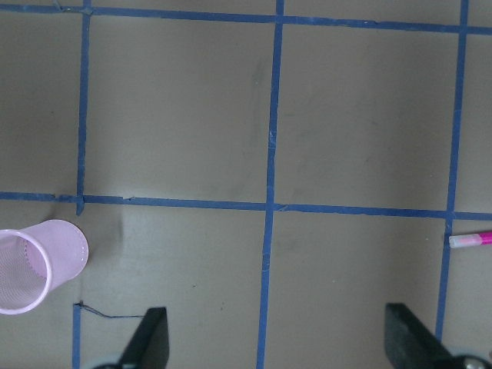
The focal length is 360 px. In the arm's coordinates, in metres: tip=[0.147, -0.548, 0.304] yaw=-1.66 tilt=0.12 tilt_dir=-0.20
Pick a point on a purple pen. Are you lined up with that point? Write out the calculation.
Purple pen: pixel (477, 238)
Spot straight below the gripper: (254, 229)
Error right in the picture ≈ 0.291 m
Error up in the picture ≈ -0.017 m
Picture right, in the arm's axes = (cos(yaw), sin(yaw)) = (cos(-1.66), sin(-1.66)) = (-0.089, -0.996)
Picture up, in the arm's axes = (-sin(yaw), cos(yaw)) = (0.996, -0.089)
Move = error right × picture right + error up × picture up = 0.291 × (-0.089, -0.996) + (-0.017) × (0.996, -0.089) = (-0.043, -0.288) m
Goal = tip + move = (0.147, -0.548) + (-0.043, -0.288) = (0.104, -0.836) m
Length of the move = √((-0.043)² + (-0.288)²) = 0.291 m
Lined up (within 0.02 m)? 0.291 ≥ 0.02, so no
